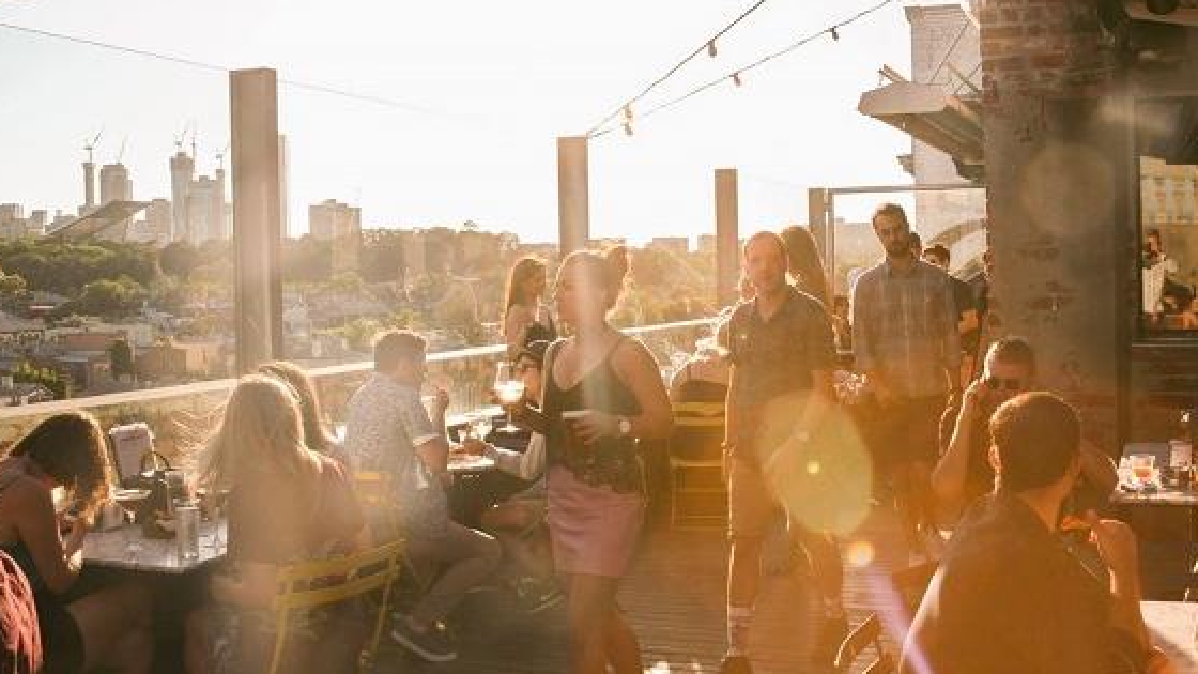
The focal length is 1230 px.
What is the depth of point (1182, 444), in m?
5.346
